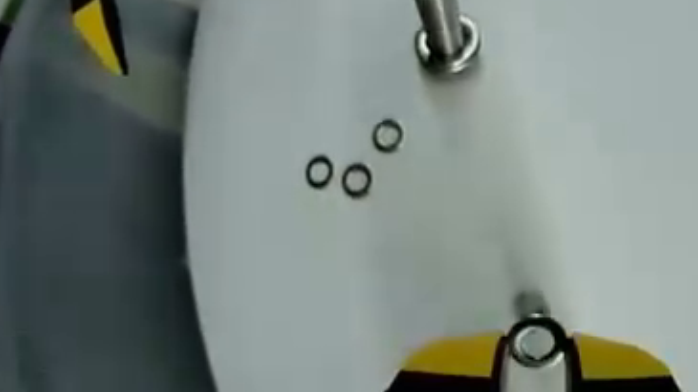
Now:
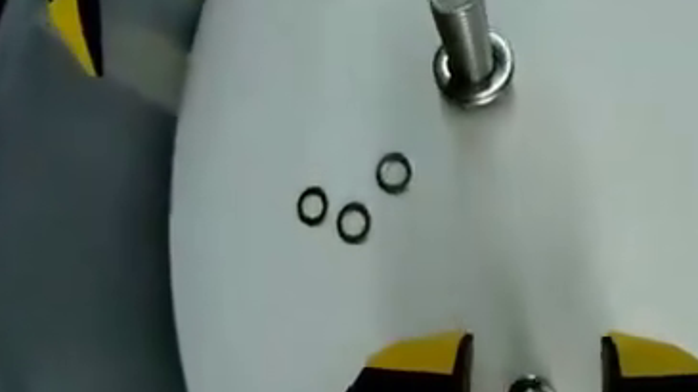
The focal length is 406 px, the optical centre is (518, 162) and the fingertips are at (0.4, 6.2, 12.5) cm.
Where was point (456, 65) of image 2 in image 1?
[433, 42]
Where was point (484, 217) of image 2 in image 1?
[466, 164]
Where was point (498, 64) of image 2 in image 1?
[467, 39]
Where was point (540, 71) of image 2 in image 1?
[507, 42]
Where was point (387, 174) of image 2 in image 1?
[382, 137]
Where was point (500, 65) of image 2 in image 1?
[468, 40]
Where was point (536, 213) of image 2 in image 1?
[509, 157]
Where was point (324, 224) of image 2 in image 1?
[330, 185]
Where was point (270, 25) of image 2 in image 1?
[265, 25]
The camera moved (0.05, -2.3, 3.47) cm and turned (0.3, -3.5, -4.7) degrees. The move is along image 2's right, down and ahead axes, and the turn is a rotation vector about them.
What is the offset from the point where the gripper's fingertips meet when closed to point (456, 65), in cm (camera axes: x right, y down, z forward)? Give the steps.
In image 1: (433, 42)
Lens distortion: too large to triangulate
Depth by eye: about 16.2 cm
Right of the camera: about -2.6 cm
Down from the camera: about -4.0 cm
Offset = (right, down, depth) - fingertips = (-2.6, -4.0, 16.2) - (0.4, 6.2, 12.5) = (-3.0, -10.2, 3.7) cm
Is that point where the fingertips would close? no
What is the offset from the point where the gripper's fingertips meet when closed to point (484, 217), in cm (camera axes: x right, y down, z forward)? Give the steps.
In image 1: (466, 164)
Lens distortion: small
Corrected for the turn = (466, 164) rotated by (-0.3, 3.5, 4.7) degrees = (491, 163)
Disparity in y = 163 - 217 = -54 px
Pixels from centre = 163 - 162 = 1 px
Depth = (focal length * move down - pixels from centre * move ahead) / disparity = (406 * (-2.3) - 1 * 3.47) / (-54) = (-933.8 - 3.47) / (-54) = -937.27 / (-54) = 17.4 cm
Right of the camera = (x - centre x) * depth / focal length = (484 - 518) * 17.4 / 406 = -1.5 cm
Down from the camera = (y - centre y) * depth / focal length = (217 - 162) * 17.4 / 406 = 2.4 cm
Offset = (right, down, depth) - fingertips = (-1.5, 2.4, 17.4) - (0.4, 6.2, 12.5) = (-1.9, -3.8, 4.9) cm
Is that point where the fingertips would close? no
